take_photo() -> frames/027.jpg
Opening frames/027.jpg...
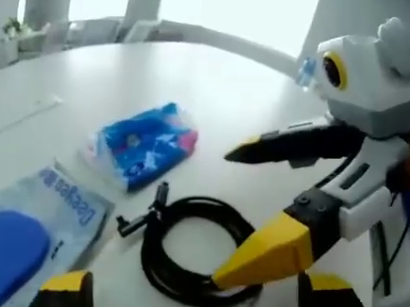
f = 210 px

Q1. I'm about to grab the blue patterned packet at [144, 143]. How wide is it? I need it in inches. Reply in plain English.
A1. 2.9 in or so.

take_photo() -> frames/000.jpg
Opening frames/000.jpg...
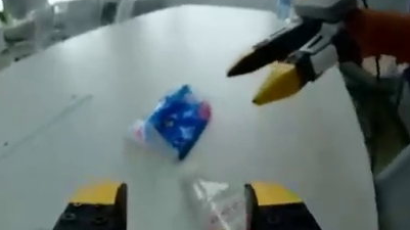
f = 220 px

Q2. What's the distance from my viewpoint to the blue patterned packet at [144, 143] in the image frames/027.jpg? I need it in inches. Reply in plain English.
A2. That's 9.2 in.

